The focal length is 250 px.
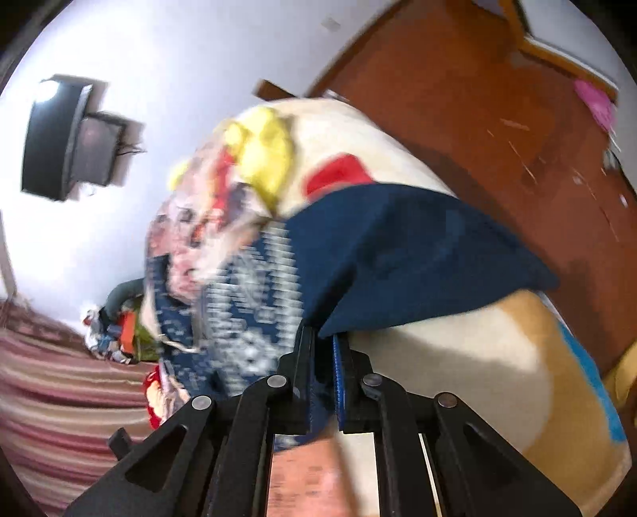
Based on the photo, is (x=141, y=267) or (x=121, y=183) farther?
(x=141, y=267)

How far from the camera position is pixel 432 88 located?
2.377 feet

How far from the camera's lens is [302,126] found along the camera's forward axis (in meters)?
0.342

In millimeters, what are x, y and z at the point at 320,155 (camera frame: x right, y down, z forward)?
(-1, -149, 298)

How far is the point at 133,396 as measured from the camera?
4.449ft

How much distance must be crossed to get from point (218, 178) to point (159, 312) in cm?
25.7

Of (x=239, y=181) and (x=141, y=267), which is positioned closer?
(x=239, y=181)

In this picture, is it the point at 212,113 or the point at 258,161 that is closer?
the point at 258,161

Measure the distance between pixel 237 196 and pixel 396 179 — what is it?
210 mm

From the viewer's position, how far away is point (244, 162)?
1.046 feet

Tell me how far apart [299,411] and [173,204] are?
76.1 centimetres

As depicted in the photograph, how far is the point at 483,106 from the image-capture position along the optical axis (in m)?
0.569

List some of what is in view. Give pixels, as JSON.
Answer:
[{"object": "hoodie", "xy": [418, 246]}, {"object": "bed", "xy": [458, 358]}, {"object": "dark wall-mounted box", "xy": [59, 135]}]

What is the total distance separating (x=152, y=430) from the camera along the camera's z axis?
1.225 m

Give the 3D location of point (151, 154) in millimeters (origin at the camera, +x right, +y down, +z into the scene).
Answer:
(-977, -658, 1041)

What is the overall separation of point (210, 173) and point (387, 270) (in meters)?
0.394

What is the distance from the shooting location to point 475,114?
0.594 m

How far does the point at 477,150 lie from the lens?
58.9cm
